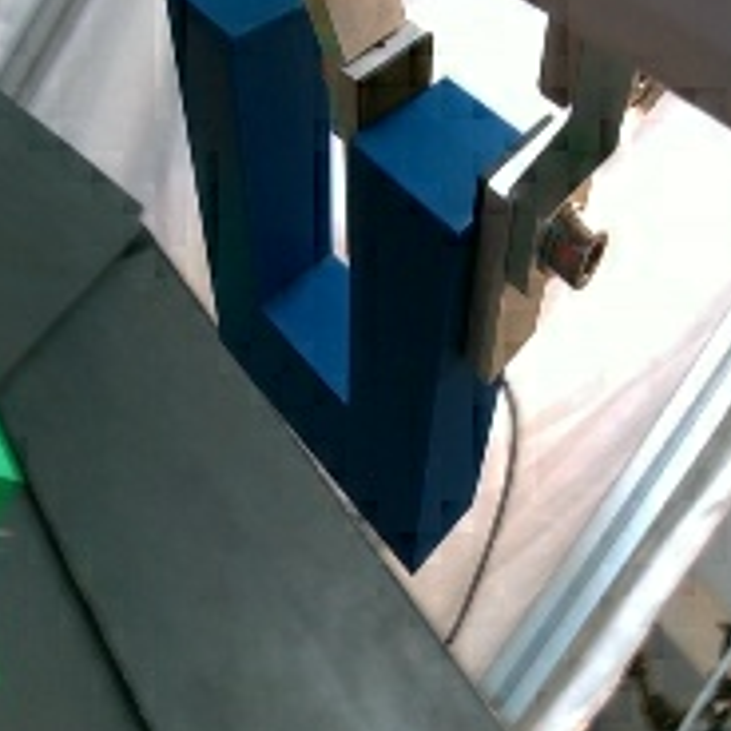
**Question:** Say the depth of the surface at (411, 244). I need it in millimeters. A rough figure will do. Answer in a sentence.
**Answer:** It's 127 mm away.

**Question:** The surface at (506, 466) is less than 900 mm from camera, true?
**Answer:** yep

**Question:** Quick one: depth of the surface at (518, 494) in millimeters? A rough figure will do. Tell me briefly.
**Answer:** Approximately 554 mm.

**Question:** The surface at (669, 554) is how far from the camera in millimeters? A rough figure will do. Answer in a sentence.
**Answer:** It's 485 mm away.

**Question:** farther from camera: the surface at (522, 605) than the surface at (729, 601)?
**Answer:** nope

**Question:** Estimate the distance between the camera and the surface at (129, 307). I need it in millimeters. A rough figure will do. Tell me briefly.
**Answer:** Depth: 632 mm.

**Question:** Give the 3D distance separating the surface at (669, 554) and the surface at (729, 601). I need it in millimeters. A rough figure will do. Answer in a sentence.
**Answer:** They're about 2512 mm apart.

